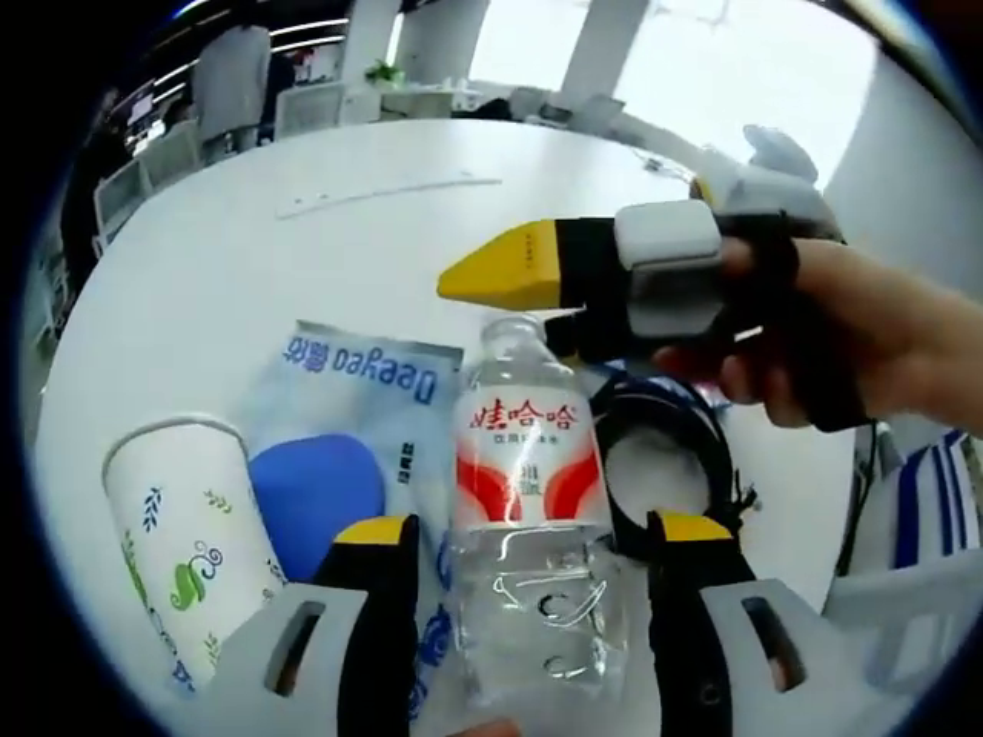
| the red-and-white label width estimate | 45 mm |
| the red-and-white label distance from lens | 95 mm |
